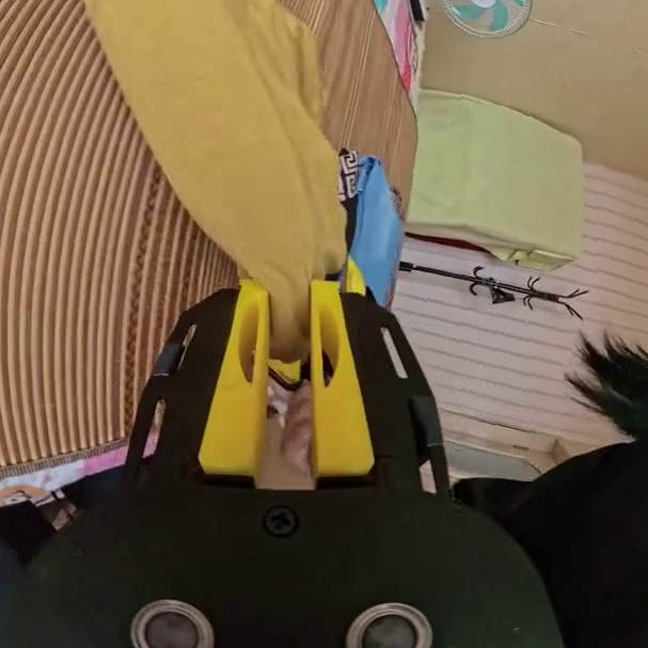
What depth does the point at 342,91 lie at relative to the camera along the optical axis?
40.6 centimetres

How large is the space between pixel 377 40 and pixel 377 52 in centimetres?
4.1

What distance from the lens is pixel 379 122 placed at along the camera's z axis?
618 mm

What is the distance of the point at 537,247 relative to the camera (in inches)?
72.24

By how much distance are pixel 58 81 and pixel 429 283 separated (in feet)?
8.43

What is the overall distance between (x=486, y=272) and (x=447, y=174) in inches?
33.95

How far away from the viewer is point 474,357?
245.6cm

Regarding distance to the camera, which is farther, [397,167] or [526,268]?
[526,268]

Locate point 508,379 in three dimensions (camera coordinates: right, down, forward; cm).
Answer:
(161.6, 51.6, 237.5)

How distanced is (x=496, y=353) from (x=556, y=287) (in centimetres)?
75.1

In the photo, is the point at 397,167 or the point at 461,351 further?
the point at 461,351

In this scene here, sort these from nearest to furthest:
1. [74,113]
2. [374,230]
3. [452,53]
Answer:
[74,113], [374,230], [452,53]

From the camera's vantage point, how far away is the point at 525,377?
2312 mm

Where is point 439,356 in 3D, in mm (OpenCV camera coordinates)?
(1007, 291, 2546)

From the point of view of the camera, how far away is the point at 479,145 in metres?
1.73

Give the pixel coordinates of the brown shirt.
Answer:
(206, 74)

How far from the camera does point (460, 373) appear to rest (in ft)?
8.26

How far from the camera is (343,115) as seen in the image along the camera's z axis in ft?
1.42
